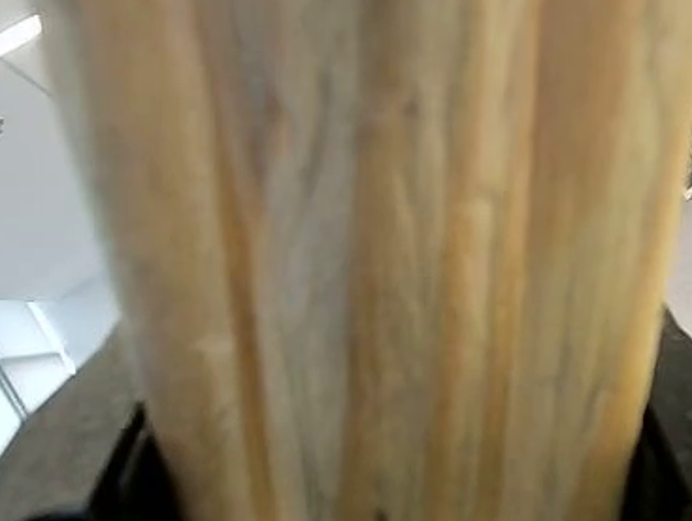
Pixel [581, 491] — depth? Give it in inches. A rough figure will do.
2 in
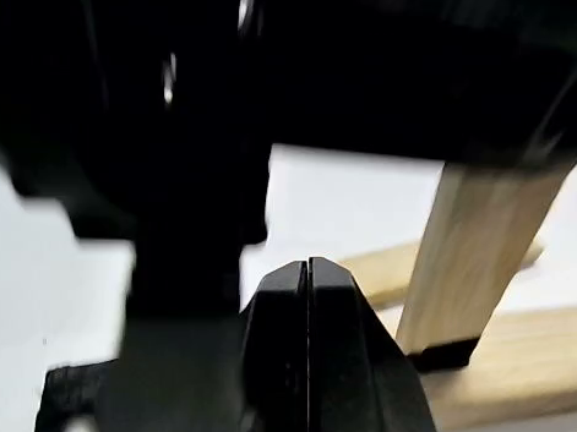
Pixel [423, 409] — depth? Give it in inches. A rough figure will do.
2 in
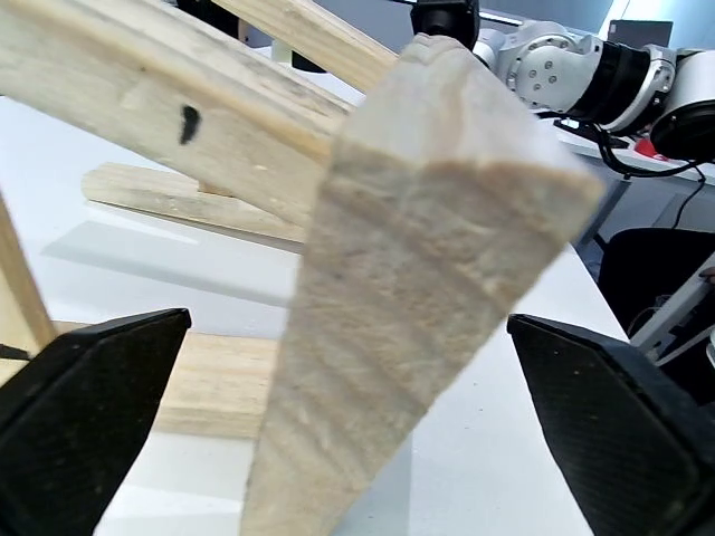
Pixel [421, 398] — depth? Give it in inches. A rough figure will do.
3 in
